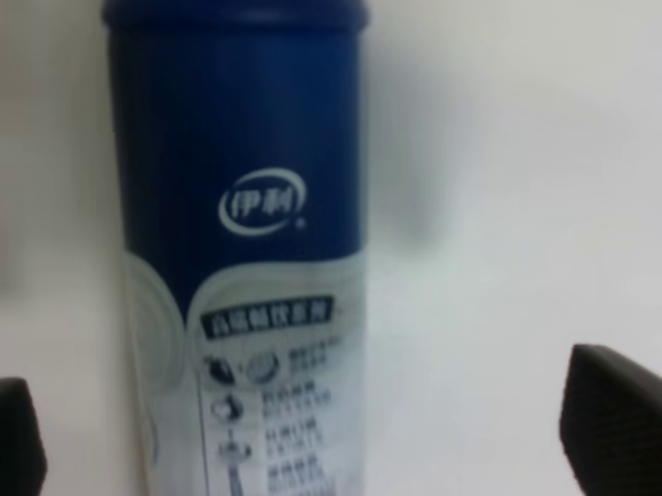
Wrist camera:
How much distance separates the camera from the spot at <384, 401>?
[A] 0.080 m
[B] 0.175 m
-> B
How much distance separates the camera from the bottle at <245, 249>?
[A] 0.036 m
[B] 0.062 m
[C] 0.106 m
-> C
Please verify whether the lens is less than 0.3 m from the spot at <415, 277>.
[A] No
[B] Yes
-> B
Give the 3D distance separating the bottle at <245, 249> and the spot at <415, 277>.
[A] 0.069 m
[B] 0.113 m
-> A
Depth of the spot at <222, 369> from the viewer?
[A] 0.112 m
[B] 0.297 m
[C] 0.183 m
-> A
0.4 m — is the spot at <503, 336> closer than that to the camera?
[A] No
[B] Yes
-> B
